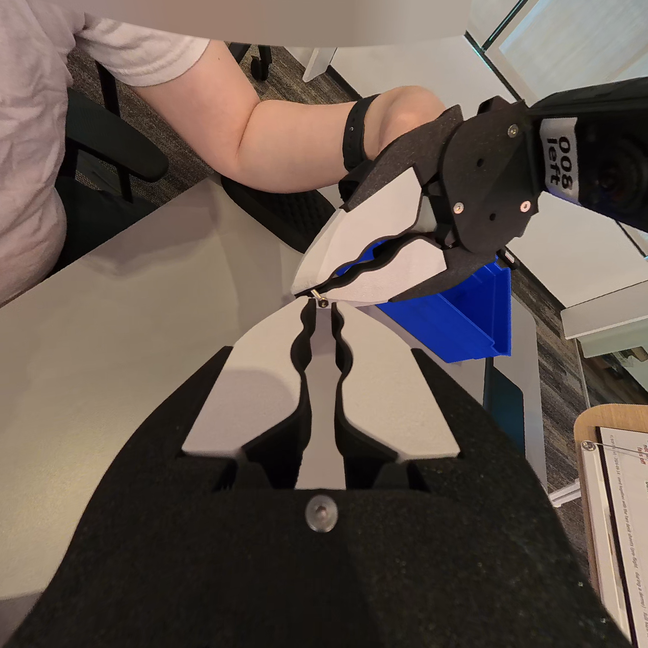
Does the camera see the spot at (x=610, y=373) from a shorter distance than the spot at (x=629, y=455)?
No.
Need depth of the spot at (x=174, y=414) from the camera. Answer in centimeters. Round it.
The camera is 7 centimetres from the spot at (x=174, y=414).
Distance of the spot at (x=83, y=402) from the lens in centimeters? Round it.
I'd estimate 23 centimetres.
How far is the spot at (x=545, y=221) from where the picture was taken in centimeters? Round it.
248 centimetres or so.
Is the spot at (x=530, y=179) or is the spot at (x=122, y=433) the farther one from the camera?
The spot at (x=122, y=433) is farther.
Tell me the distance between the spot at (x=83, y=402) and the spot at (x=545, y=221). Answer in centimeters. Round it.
That's roughly 332 centimetres.
